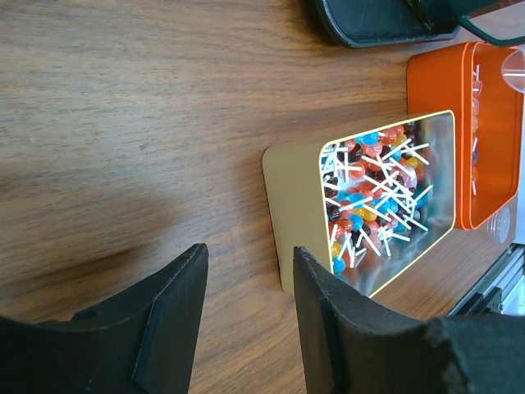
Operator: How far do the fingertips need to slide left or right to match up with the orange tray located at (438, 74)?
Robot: 172 millimetres to the right.
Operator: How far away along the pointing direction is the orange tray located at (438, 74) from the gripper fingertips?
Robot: 208 millimetres.
